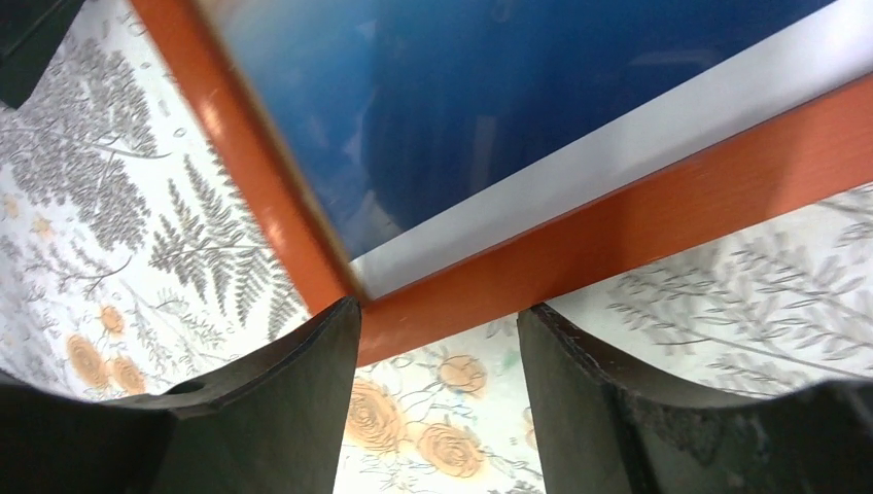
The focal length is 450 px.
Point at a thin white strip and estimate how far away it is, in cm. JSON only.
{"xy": [816, 56], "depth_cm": 10.1}
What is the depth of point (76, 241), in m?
0.248
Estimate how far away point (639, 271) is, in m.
0.133
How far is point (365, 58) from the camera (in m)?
0.143
